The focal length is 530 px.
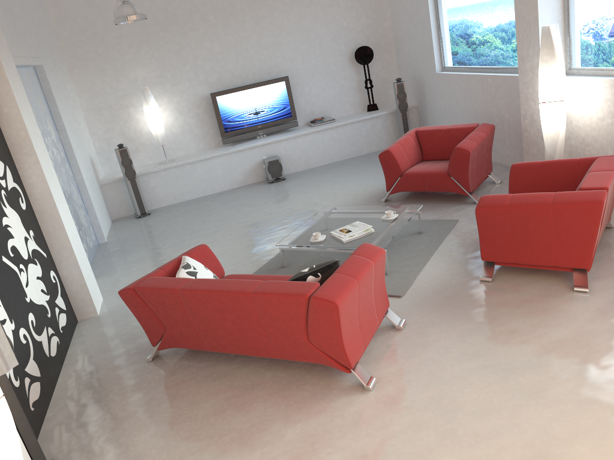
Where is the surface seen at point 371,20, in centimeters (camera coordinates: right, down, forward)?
(113, -369, 936)

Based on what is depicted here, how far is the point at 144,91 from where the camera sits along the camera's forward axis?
8460 mm

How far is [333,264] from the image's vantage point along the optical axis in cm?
360

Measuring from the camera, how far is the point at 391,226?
5.14 metres

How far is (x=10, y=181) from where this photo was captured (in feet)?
14.7

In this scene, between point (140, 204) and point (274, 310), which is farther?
point (140, 204)

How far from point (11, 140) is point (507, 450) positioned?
451 cm

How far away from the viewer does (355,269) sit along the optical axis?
137 inches

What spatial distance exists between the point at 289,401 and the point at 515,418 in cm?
137

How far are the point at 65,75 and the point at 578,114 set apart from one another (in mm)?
7108

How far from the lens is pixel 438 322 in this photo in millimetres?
3957

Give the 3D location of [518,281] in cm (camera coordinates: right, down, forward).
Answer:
(171, 41, 428)

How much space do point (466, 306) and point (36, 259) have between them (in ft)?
11.8

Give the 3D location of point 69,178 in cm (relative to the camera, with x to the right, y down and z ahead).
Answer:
(-310, -67, 695)

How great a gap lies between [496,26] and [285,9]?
146 inches

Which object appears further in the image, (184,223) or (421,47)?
(421,47)

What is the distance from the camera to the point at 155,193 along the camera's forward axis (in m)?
8.73

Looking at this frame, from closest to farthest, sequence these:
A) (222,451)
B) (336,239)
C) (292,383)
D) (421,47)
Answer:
1. (222,451)
2. (292,383)
3. (336,239)
4. (421,47)

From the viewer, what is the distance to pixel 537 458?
2.65 m

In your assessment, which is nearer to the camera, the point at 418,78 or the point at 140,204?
the point at 140,204

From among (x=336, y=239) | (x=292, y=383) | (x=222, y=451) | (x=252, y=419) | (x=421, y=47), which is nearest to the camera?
(x=222, y=451)

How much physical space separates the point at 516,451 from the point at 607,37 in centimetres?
428

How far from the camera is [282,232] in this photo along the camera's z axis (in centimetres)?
649
